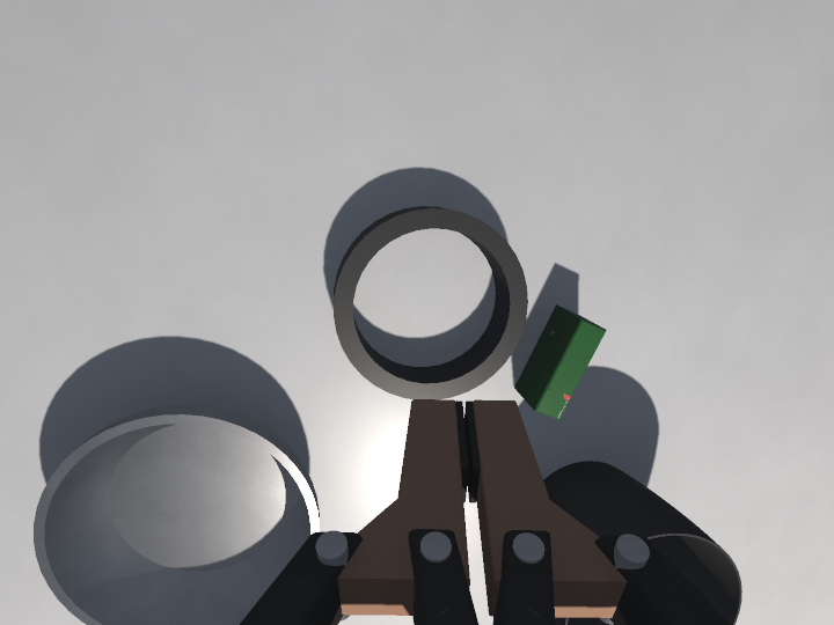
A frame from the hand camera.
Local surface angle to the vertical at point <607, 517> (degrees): 3
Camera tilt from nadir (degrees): 16
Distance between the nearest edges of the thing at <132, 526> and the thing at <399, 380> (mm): 49
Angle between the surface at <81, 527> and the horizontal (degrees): 58
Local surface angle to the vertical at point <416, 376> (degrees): 1
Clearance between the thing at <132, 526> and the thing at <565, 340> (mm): 115
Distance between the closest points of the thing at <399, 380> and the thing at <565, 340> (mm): 21
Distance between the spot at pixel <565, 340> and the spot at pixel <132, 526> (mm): 243
